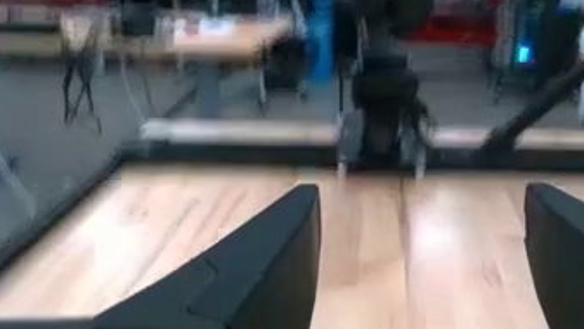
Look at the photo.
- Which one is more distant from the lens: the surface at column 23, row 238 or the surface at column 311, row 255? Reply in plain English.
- The surface at column 23, row 238 is the farther one.
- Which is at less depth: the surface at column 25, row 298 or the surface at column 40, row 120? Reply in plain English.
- The nearer one is the surface at column 25, row 298.
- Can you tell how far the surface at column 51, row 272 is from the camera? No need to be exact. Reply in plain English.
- Somewhere near 60 centimetres.
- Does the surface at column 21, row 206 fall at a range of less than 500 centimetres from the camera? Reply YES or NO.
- YES.
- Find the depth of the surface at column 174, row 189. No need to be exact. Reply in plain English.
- Depth: 77 centimetres.
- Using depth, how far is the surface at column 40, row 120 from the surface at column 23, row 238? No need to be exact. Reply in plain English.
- They're about 354 centimetres apart.
